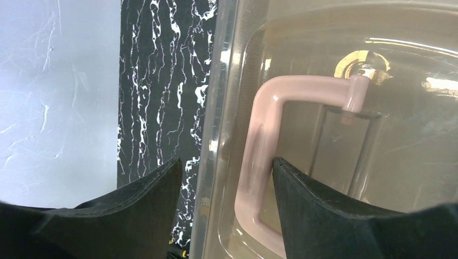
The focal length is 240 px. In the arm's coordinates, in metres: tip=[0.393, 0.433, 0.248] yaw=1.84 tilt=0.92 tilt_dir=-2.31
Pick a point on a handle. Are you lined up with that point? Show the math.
Handle: at (336, 91)
Where the gripper would land if lowered vertically: (236, 158)
Offset right in the image ≈ 0.062 m
Offset up in the image ≈ 0.043 m
Image right, in the arm's axes = (cos(yaw), sin(yaw)) = (cos(1.84), sin(1.84)) = (-0.266, 0.964)
Image up, in the arm's axes = (-sin(yaw), cos(yaw)) = (-0.964, -0.266)
Move = offset right × image right + offset up × image up = 0.062 × (-0.266, 0.964) + 0.043 × (-0.964, -0.266) = (-0.058, 0.048) m
Target = tip + move = (0.393, 0.433) + (-0.058, 0.048) = (0.335, 0.481) m
Distance to move = √((-0.058)² + 0.048²) = 0.075 m
Lined up (within 0.02 m)? 0.075 ≥ 0.02, so no
